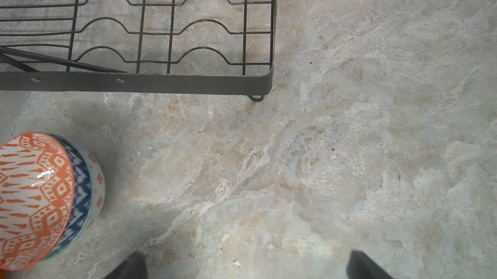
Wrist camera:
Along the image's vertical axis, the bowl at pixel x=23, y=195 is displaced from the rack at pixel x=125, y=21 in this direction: down.
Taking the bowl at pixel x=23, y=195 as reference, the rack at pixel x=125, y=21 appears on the right side in the photo.
